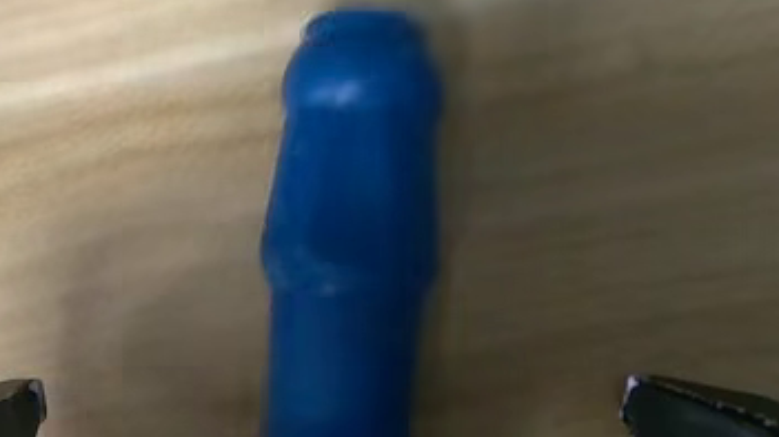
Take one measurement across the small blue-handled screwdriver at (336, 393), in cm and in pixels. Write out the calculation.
True span ≈ 1.6 cm
Edges: (269, 387), (411, 401)
Span in pixels = √((411 − 269)² + (401 − 387)²) = 143 px
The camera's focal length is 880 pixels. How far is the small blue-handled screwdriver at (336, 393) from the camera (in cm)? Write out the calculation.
Depth = focal length × true span ÷ span in pixels = 880 × 1.6 ÷ 143 = 9.8 cm
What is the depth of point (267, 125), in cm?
11.5
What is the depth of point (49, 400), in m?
0.118
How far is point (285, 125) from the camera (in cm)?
10.5
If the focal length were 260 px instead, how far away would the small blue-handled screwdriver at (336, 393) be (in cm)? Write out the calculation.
Depth = focal length × true span ÷ span in pixels = 260 × 1.6 ÷ 143 = 2.9 cm
